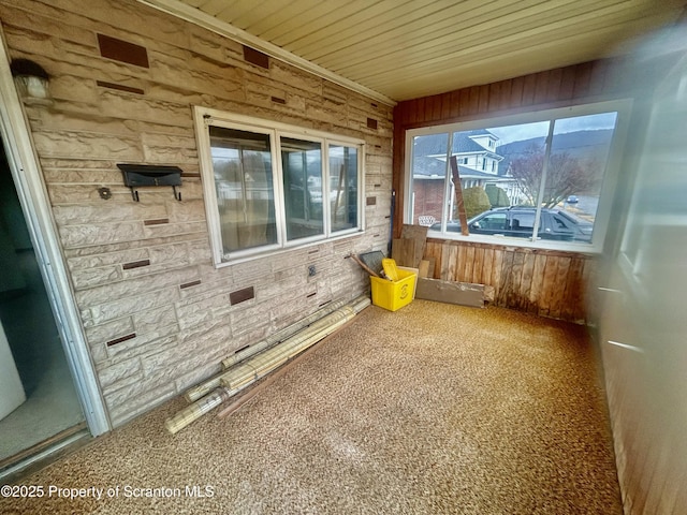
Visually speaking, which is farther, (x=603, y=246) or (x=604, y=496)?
(x=603, y=246)

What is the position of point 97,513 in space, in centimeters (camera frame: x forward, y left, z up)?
(127, 116, -120)

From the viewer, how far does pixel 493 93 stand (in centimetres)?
301

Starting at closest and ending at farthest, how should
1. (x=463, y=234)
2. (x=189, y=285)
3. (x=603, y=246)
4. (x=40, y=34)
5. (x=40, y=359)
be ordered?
1. (x=40, y=34)
2. (x=189, y=285)
3. (x=40, y=359)
4. (x=603, y=246)
5. (x=463, y=234)

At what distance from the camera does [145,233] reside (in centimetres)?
167

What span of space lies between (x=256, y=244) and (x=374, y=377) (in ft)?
4.89

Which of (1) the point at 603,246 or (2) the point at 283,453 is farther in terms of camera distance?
(1) the point at 603,246

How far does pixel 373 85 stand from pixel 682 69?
2.37 m

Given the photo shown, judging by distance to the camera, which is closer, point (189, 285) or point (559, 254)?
point (189, 285)

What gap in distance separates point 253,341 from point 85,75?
2.04 m

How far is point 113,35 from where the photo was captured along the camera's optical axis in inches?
57.2

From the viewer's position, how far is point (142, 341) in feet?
5.72

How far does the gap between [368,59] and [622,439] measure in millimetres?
3177

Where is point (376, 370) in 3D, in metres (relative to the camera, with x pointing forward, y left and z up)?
(2.24, -0.27, -0.94)

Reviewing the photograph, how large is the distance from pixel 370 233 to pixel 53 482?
3.31 meters

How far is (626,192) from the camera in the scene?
2.51 metres

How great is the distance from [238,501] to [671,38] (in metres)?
4.05

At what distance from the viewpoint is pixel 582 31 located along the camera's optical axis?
2000 millimetres

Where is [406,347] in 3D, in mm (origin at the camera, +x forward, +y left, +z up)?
(2568, -597, -853)

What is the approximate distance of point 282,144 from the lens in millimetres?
2428

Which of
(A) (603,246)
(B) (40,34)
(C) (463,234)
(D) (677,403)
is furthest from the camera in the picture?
(C) (463,234)

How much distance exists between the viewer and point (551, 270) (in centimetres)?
304

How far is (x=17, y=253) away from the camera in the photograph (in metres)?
3.16
